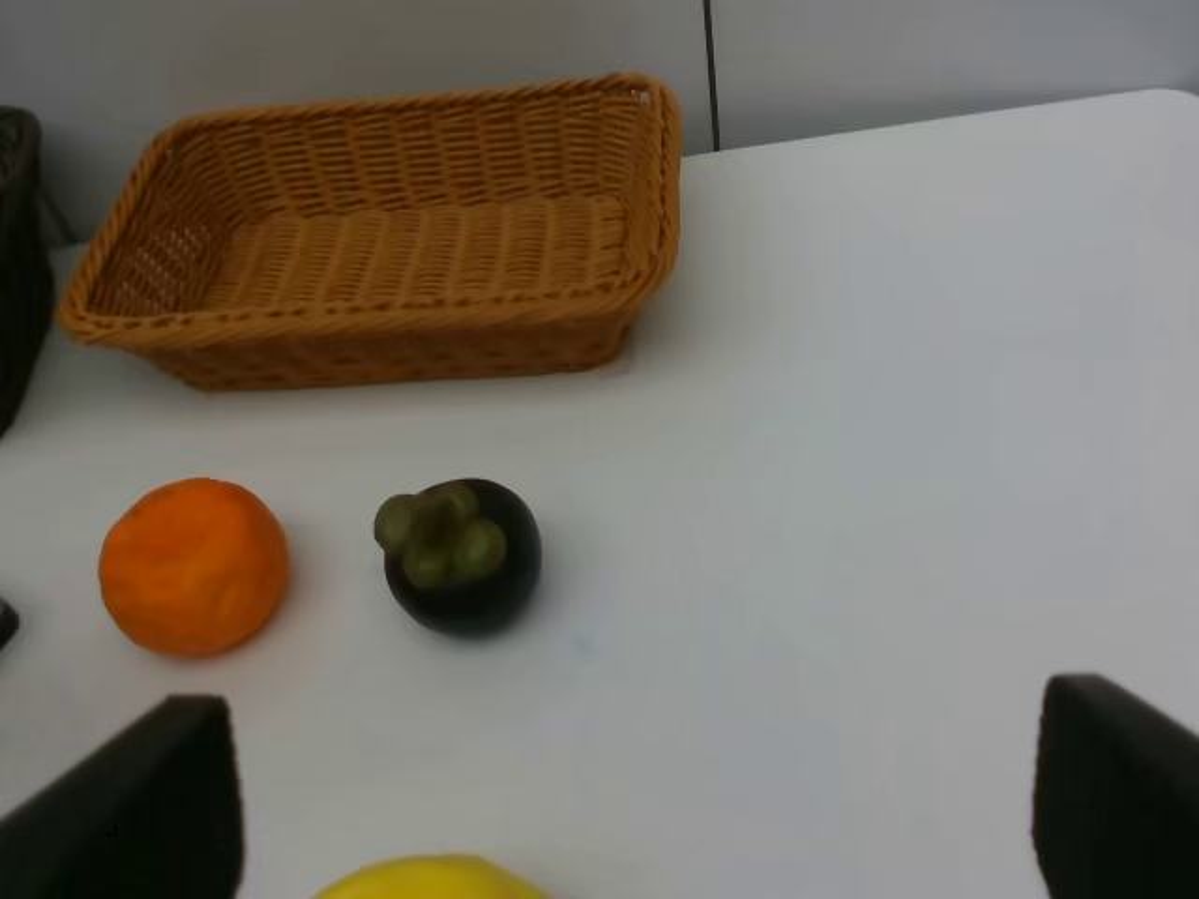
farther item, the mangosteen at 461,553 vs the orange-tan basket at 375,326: the orange-tan basket
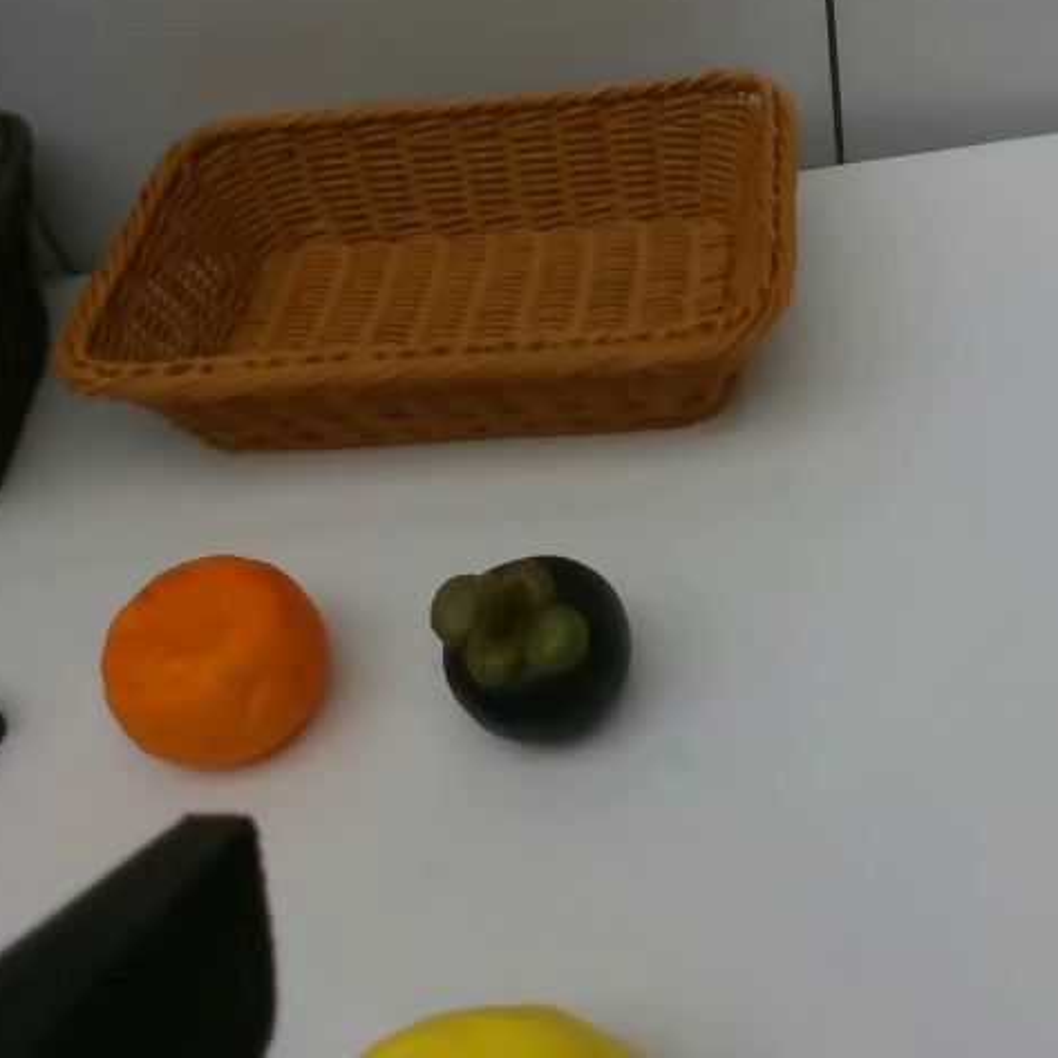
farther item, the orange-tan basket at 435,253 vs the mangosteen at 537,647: the orange-tan basket
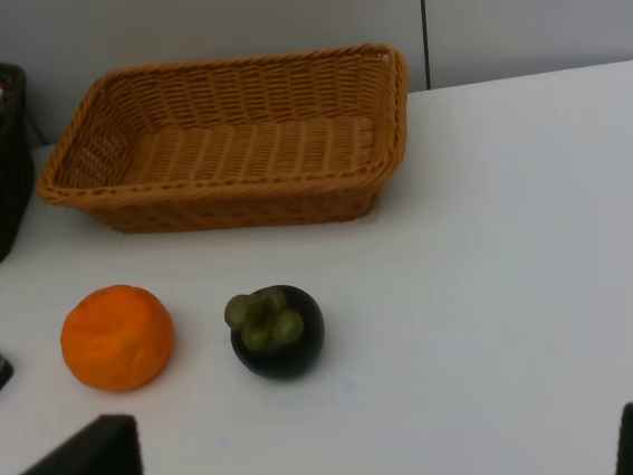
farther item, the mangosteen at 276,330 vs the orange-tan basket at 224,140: the orange-tan basket
